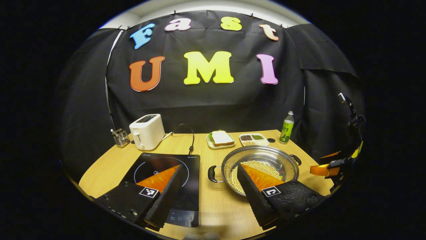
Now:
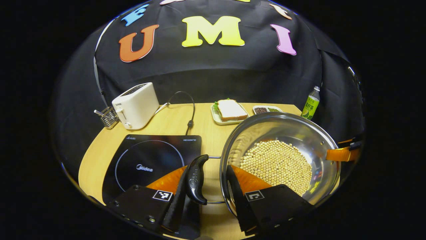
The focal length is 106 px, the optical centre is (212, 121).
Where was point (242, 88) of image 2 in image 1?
[232, 120]
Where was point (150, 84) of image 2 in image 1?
[159, 115]
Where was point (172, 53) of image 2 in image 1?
[176, 88]
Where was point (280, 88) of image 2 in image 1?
[265, 116]
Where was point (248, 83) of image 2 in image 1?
[236, 116]
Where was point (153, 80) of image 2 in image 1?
[160, 112]
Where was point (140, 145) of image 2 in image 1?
[155, 159]
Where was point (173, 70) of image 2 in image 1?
[177, 105]
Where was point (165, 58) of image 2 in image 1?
[171, 93]
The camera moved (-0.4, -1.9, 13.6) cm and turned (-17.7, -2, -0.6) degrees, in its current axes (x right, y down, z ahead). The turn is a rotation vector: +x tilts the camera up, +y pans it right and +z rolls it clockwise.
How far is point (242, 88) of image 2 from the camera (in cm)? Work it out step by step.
Match in image 1: (232, 120)
Lens distortion: too large to triangulate
Depth by eye ≈ 55.3 cm
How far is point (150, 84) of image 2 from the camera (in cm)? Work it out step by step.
Match in image 1: (159, 115)
Lens distortion: too large to triangulate
Depth by eye ≈ 40.2 cm
